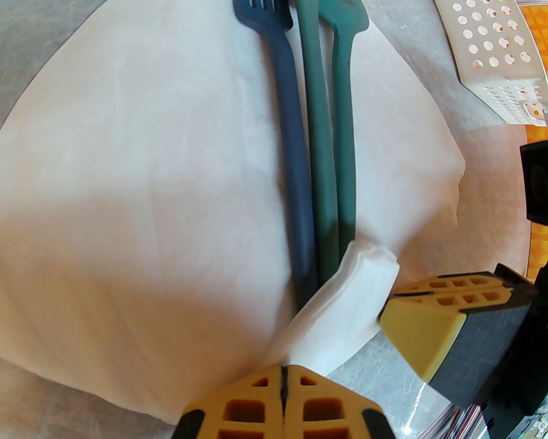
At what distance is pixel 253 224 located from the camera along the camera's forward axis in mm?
87

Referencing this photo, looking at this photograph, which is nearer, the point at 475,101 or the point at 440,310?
the point at 440,310

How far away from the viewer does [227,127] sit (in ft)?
0.262

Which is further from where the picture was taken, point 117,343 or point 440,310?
point 440,310

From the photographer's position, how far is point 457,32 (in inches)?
5.88

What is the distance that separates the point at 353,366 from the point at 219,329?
7.4 centimetres

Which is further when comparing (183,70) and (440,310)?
(440,310)

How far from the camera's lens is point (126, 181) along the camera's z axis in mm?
67

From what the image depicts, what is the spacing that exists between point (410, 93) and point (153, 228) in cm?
14.1

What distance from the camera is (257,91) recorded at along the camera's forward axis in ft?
0.275

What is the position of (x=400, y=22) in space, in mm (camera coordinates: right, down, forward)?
(77, -129, 128)

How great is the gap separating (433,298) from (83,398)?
140mm

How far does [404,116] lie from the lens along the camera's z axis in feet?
0.414

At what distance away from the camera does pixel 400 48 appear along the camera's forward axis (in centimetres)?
12.6

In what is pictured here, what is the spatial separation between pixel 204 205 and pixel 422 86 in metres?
0.145

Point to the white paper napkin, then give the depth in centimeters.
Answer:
(150, 170), 7.0 centimeters

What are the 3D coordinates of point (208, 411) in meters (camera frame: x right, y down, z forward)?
(-0.018, 0.046, 0.060)

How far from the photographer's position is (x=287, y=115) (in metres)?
0.084
